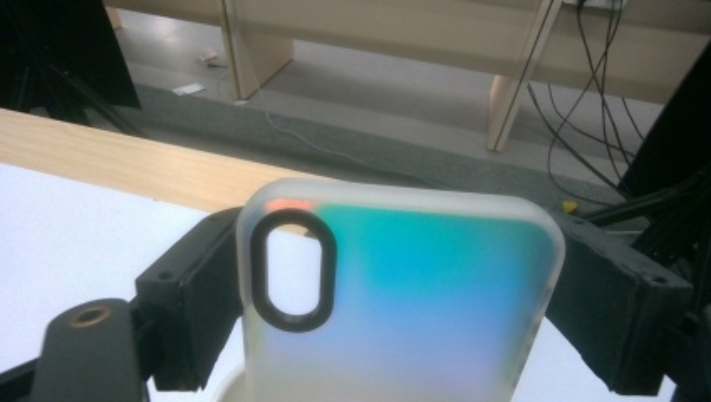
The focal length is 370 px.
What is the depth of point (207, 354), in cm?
7.6
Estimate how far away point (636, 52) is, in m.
1.17
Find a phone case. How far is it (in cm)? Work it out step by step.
Pixel: (440, 262)
Edges: (240, 290), (550, 290)
Size in pixels = 550 − 240 = 310 px
Physical size ≈ 7.0 cm
Depth = focal length × physical size ÷ size in pixels = 370 × 7.0 ÷ 310 = 8.4 cm
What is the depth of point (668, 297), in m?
0.07
